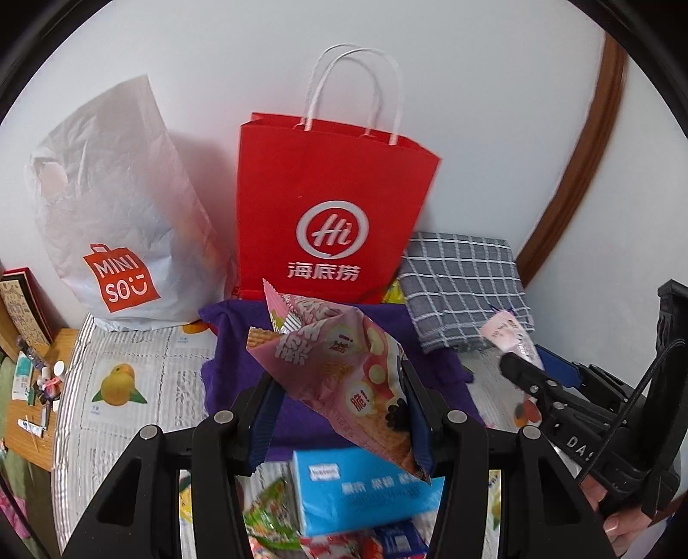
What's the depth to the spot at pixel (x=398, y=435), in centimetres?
approximately 8.7 cm
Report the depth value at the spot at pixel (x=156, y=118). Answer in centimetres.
approximately 16.7 cm
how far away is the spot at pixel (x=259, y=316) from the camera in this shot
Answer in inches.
approximately 14.0 in
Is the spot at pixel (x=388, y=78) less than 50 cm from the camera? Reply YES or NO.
YES
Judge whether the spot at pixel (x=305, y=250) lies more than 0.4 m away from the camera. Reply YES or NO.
NO
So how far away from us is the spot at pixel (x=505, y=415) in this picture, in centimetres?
approximately 33.9 cm
